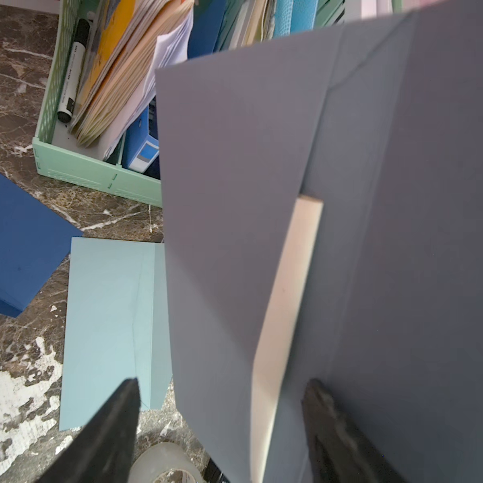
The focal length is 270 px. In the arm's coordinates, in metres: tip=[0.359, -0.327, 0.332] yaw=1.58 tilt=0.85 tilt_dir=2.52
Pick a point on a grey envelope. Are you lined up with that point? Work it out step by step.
Grey envelope: pixel (369, 116)
Where the gripper would land if lowered vertically: (88, 321)
Gap right in the image ≈ 0.009 m
Gap up in the image ≈ 0.074 m
Image right, in the arm's axes = (cos(yaw), sin(yaw)) = (cos(1.58), sin(1.58)) = (-0.009, 1.000)
Image up, in the arm's axes = (-sin(yaw), cos(yaw)) = (-1.000, -0.009)
Move = gap right × image right + gap up × image up = 0.009 × (-0.009, 1.000) + 0.074 × (-1.000, -0.009) = (-0.074, 0.008) m
New position = tip + move = (0.359, -0.327) + (-0.074, 0.008) = (0.285, -0.319) m
Distance to move = √((-0.074)² + 0.008²) = 0.074 m
Lined up (within 0.02 m)? 0.074 ≥ 0.02, so no
